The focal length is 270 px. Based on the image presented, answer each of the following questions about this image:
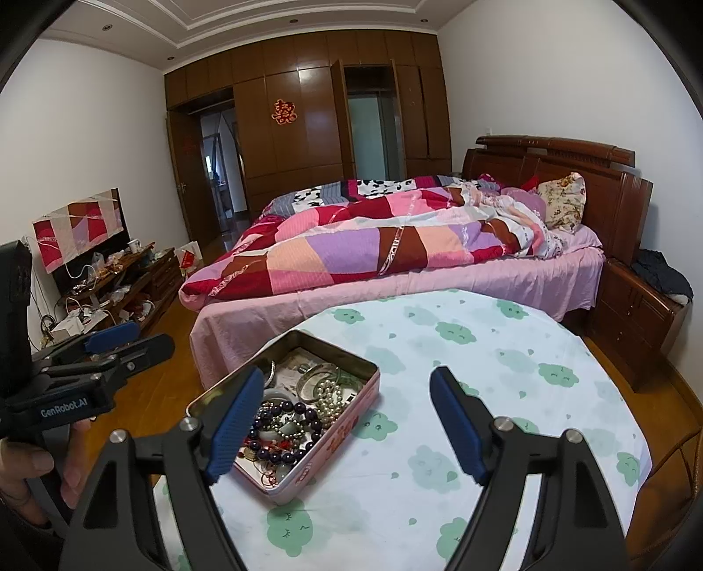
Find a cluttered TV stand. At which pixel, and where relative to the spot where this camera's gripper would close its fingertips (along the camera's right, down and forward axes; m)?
(123, 286), offset (-1.556, -0.134, 1.310)

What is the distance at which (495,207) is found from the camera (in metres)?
1.19

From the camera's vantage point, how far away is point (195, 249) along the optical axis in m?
2.83

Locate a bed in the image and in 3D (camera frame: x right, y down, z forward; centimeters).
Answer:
(396, 246), at (18.6, -18.7, 92.5)

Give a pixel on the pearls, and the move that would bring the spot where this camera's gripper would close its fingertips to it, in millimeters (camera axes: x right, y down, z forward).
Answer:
(330,400), offset (-17, 83, 176)

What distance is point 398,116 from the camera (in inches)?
102.52

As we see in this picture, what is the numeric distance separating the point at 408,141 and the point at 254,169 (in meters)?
1.89

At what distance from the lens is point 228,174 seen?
12.658 feet

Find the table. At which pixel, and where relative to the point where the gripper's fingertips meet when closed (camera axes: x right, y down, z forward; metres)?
(483, 352), offset (0.208, 0.041, 0.227)

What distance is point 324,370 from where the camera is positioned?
0.37m

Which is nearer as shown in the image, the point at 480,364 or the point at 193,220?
the point at 480,364

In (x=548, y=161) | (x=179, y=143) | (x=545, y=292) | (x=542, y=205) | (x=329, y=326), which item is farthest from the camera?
(x=179, y=143)

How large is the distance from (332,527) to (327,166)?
3.31 metres

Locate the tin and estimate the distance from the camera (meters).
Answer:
[343, 435], 0.269 meters

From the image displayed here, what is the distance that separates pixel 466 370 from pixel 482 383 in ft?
0.10

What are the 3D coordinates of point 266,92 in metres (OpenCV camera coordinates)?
(-0.903, -2.449, 2.378)

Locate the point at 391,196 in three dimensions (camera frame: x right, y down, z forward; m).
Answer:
(0.229, -0.492, 1.205)

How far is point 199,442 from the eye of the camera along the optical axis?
2.74 inches

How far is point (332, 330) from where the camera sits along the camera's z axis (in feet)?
1.47

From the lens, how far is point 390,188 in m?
2.02

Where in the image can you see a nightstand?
[637,308]

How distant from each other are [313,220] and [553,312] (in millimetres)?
1167

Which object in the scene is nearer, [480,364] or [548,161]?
[480,364]
